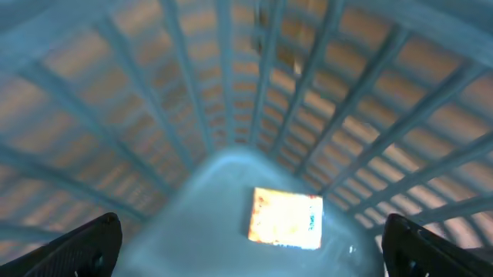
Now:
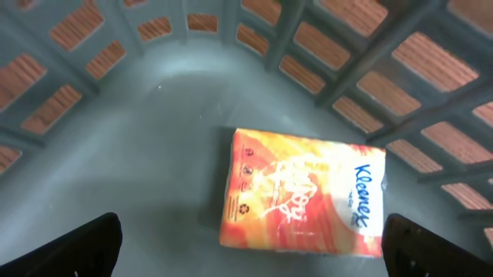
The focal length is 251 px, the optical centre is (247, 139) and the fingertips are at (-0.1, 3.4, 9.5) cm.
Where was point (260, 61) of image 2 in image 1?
[265, 156]
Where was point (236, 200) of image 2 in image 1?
[255, 219]
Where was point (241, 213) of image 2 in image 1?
[258, 225]
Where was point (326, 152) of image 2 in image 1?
[295, 199]
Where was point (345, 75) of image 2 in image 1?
[301, 166]
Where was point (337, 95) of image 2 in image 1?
[301, 173]
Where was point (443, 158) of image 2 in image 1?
[347, 202]
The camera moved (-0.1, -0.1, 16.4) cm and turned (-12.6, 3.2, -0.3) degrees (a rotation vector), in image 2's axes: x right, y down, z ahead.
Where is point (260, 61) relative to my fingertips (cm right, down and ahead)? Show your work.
Same point in image 1: (265, 156)
Lens distortion: small
Without the rotation = (265, 156) rotated by (12.6, -3.2, 0.3) degrees = (251, 101)
Parallax in y = 101 - 61 = 40 px
Pixels from centre = 101 - 139 = -38 px
Depth = (focal length × move down - pixels from centre × move ahead) / parallax = (251 × (-0.1) - (-38) × 16.4) / 40 = (-25.1 - (-623.2)) / 40 = 598.1 / 40 = 15.0 cm
Right of the camera = (x - centre x) × depth / focal length = (260 - 247) × 15.0 / 251 = 0.8 cm
Down from the camera = (y - centre y) × depth / focal length = (61 - 139) × 15.0 / 251 = -4.7 cm
Offset = (right, down, depth) - fingertips = (0.8, -4.7, 15.0) - (-0.1, 3.4, 9.5) = (0.9, -8.1, 5.5) cm
Is that point where the fingertips would close? no
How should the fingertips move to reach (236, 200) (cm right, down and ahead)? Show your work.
Same point in image 1: (255, 219)
Lens distortion: small
Without the rotation = (255, 219) rotated by (12.6, -3.2, 0.3) degrees = (241, 161)
Parallax in y = 161 - 200 = -39 px
Pixels from centre = 161 - 139 = 22 px
Depth = (focal length × move down - pixels from centre × move ahead) / parallax = (251 × (-0.1) - 22 × 16.4) / (-39) = (-25.1 - 360.8) / (-39) = -385.9 / (-39) = 9.9 cm
Right of the camera = (x - centre x) × depth / focal length = (236 - 247) × 9.9 / 251 = -0.4 cm
Down from the camera = (y - centre y) × depth / focal length = (200 - 139) × 9.9 / 251 = 2.4 cm
Offset = (right, down, depth) - fingertips = (-0.4, 2.4, 9.9) - (-0.1, 3.4, 9.5) = (-0.3, -1.0, 0.4) cm
Is that point where the fingertips would close? maybe
